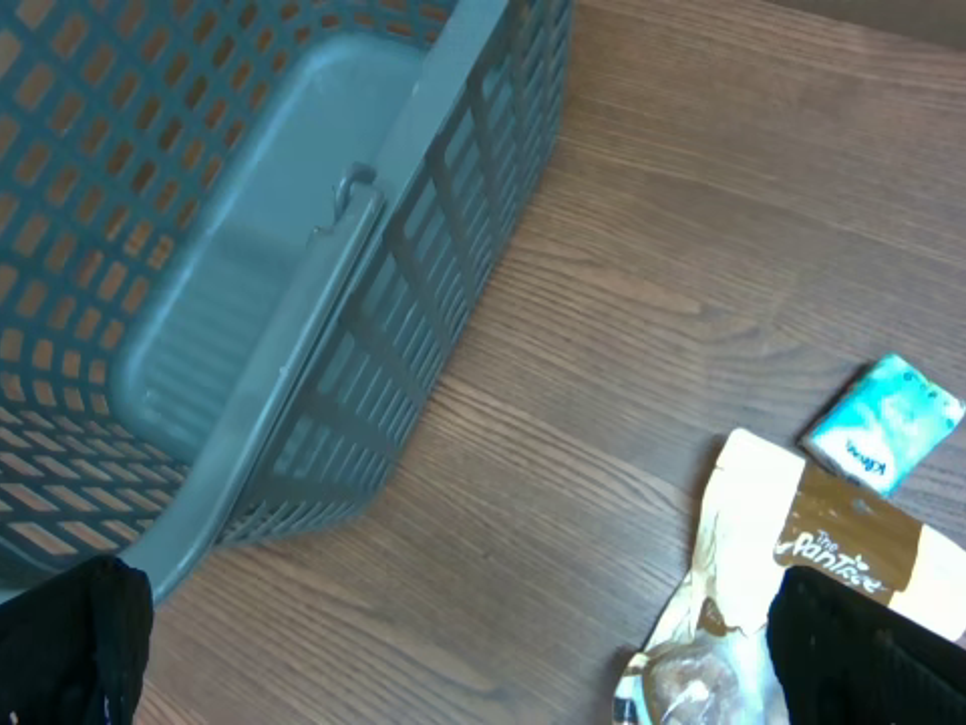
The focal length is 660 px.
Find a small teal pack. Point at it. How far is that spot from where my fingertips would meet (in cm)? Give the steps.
Where the fingertips would meet: at (446, 595), depth ~ 9.5 cm
Small teal pack: at (896, 413), depth ~ 37.7 cm
Forward = object depth - fingertip depth = 37.7 - 9.5 = 28.2 cm
Right of the fingertips ~ 25.9 cm
Down from the fingertips ~ -0.5 cm
Straight-line distance = sqrt(forward**2 + right**2 + down**2) = sqrt(28.2**2 + 25.9**2 + (-0.5)**2) = 38.3 cm
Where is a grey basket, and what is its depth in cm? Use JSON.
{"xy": [166, 202], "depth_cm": 47.2}
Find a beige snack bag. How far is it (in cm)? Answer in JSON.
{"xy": [787, 516], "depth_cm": 35.9}
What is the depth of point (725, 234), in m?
0.458
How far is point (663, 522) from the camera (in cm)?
41.4
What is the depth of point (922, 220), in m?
0.436
